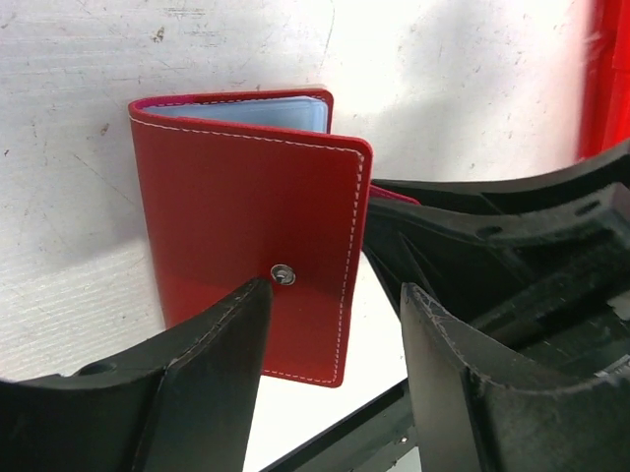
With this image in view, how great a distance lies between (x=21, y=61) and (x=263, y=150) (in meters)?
0.068

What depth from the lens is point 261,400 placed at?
0.873 ft

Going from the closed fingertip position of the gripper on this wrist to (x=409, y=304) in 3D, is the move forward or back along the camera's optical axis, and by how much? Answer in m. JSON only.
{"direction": "back", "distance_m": 0.027}

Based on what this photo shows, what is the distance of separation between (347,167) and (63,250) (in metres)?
0.102

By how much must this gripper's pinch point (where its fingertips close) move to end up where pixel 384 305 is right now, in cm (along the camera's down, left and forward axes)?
(3.0, -4.2, 14.6)

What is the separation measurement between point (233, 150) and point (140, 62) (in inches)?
1.65

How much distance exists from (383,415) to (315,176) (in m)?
0.336

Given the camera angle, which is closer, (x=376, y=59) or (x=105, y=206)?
(x=105, y=206)

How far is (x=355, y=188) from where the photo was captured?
0.126m

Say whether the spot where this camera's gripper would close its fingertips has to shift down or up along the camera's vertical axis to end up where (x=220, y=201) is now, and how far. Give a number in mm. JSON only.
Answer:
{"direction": "up", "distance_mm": 30}

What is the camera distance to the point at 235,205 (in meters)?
0.138

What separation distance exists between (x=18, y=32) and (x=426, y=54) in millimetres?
160

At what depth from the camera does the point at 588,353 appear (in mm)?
130

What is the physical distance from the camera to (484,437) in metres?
0.055

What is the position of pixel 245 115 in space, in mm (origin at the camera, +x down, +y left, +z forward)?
(-44, 25, 158)

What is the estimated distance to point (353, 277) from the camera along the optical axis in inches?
5.66

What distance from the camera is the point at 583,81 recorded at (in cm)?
30.1

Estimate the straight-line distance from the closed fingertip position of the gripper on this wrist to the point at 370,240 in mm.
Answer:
49

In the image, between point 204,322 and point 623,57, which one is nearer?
point 204,322

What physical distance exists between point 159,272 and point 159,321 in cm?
3.8

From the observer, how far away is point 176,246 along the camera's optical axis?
0.153 m

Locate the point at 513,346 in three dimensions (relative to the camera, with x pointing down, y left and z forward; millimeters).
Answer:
(40, -72, 149)

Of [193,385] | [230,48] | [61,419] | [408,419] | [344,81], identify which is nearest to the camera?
[61,419]

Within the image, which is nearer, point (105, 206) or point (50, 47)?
point (50, 47)

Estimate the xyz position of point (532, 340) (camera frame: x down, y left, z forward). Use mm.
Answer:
(37, -77, 143)

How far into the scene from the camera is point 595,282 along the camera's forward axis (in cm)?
11.9

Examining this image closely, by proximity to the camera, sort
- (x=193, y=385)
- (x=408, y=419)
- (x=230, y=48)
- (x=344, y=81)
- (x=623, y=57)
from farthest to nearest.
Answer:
(x=408, y=419), (x=623, y=57), (x=344, y=81), (x=230, y=48), (x=193, y=385)
